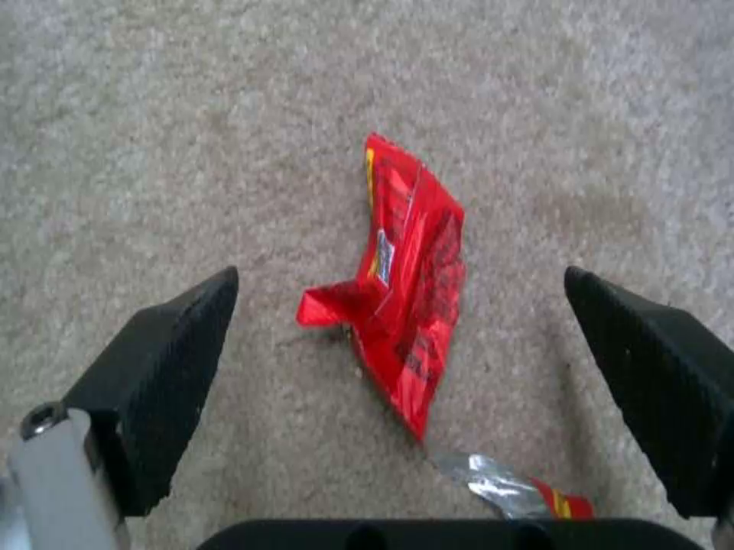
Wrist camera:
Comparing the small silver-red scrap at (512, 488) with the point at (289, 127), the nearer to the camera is the small silver-red scrap at (512, 488).
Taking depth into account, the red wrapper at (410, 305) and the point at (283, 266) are fifty-five millimetres apart.
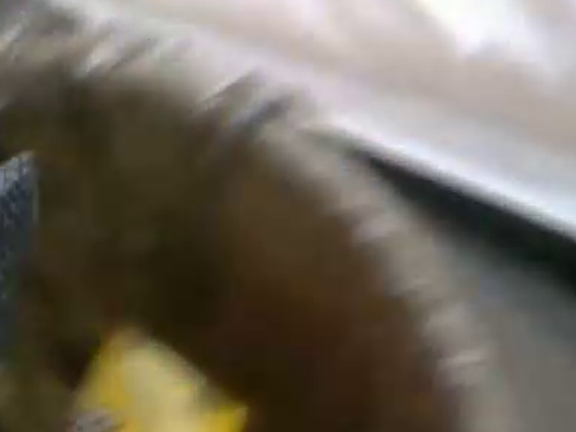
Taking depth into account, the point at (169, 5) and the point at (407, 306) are two hundred eighty millimetres apart.
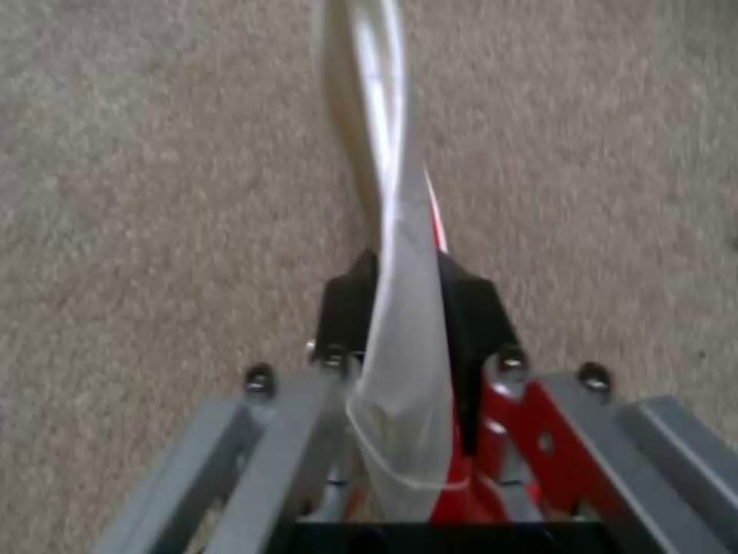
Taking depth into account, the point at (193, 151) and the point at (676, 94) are two hundred ninety-four millimetres apart.
